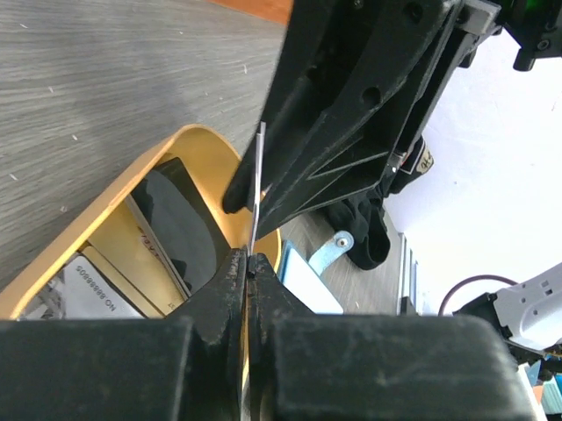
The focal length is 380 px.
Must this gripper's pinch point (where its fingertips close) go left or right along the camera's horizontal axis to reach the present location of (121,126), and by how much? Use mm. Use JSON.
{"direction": "left", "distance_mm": 83}

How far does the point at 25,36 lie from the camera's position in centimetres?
18.5

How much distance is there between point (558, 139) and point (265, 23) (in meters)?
0.524

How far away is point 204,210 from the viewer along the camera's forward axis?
23.9cm

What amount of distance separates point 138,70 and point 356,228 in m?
0.258

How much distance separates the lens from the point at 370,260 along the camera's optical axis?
18.78 inches

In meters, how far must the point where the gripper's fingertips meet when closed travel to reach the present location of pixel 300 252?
0.228

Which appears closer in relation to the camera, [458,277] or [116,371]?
[116,371]

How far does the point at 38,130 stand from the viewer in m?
0.174

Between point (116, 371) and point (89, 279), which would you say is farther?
point (89, 279)

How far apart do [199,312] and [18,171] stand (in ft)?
0.431

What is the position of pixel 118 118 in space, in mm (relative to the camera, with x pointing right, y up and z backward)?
(-98, 56, -223)

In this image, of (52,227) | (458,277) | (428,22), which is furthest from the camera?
(458,277)

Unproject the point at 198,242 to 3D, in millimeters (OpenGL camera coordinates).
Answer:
(-49, -19, -223)

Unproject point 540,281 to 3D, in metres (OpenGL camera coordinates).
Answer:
(0.294, -0.082, -0.451)

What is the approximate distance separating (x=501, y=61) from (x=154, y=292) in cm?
68.8

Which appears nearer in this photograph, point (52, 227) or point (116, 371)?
point (116, 371)

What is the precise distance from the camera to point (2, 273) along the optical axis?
0.458 feet

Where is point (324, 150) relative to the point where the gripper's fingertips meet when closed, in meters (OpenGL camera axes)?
(0.032, 0.044, -0.016)

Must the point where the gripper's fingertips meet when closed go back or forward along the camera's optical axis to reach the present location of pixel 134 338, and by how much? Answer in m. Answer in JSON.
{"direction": "back", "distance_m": 0.117}

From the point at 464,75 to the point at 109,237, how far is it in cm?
67.8

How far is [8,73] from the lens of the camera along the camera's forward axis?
17.0 cm

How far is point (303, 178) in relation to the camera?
17.4 cm

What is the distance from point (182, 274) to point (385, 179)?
1.393 ft

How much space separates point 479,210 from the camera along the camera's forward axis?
75.6 centimetres

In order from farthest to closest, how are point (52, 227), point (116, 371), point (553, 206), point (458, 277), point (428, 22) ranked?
point (458, 277) > point (553, 206) > point (52, 227) > point (428, 22) > point (116, 371)

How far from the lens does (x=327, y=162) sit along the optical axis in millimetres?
181
